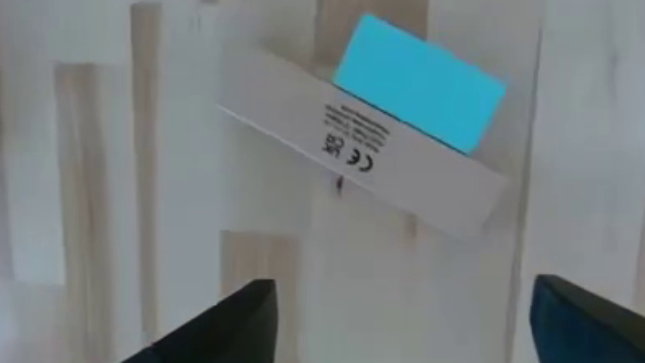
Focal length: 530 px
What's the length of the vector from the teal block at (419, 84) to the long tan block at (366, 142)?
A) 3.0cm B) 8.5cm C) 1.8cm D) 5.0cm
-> A
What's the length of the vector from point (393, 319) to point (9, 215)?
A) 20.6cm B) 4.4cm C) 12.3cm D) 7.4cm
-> A
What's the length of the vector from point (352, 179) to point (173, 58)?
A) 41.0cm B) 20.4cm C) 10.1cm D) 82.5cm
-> C
